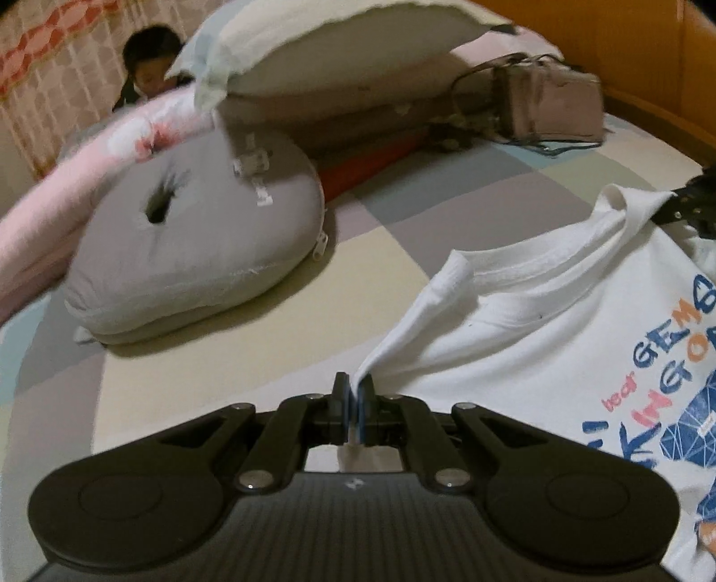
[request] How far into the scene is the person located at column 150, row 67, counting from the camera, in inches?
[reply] ~26.1 inches
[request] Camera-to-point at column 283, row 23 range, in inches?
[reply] ~9.2 inches
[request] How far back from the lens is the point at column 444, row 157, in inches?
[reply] ~17.0 inches
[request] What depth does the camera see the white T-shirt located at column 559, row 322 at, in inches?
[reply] ~6.5 inches
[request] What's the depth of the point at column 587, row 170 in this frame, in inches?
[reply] ~14.4 inches
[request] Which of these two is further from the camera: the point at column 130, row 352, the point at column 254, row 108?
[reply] The point at column 254, row 108
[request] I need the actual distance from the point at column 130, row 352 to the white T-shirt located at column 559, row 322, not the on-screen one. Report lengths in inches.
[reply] ~14.7 inches
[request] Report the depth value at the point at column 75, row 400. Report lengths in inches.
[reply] ~10.1 inches
